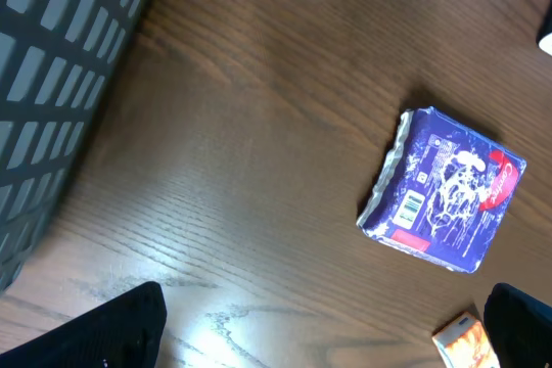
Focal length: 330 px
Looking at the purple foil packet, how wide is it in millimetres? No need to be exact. Looks like 124 mm.
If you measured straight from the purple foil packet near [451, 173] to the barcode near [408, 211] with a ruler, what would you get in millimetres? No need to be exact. ~52 mm
